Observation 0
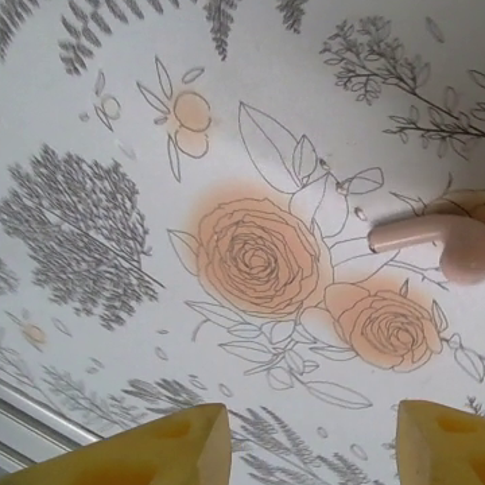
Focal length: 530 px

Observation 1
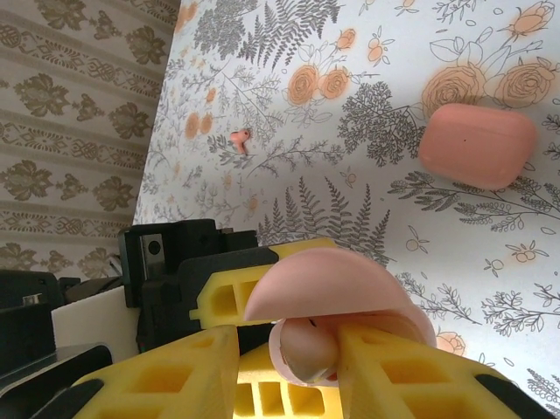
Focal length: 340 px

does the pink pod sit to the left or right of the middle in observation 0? Right.
